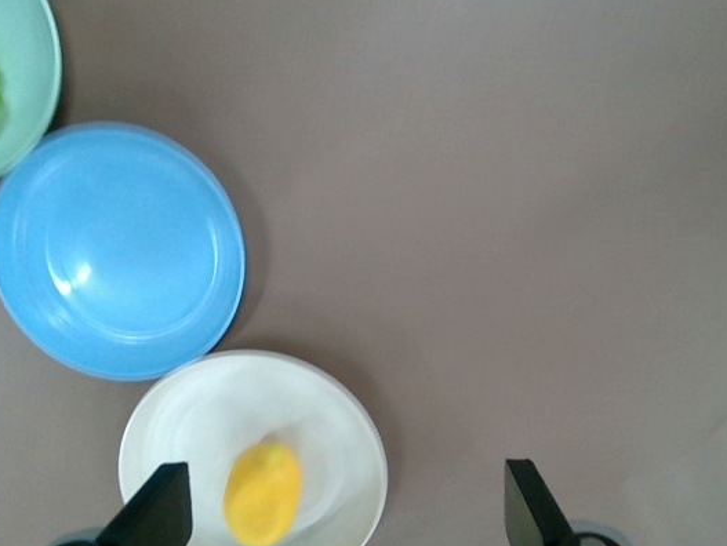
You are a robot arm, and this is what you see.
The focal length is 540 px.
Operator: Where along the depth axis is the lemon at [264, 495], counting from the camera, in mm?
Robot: 434 millimeters.
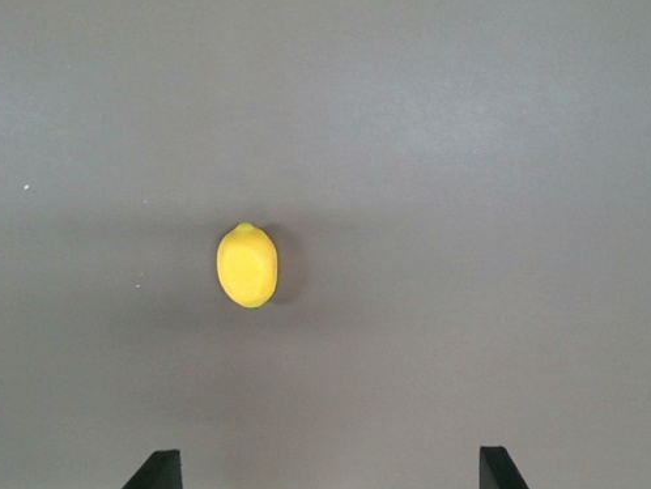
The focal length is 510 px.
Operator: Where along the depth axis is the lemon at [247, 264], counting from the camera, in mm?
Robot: 528 millimeters.
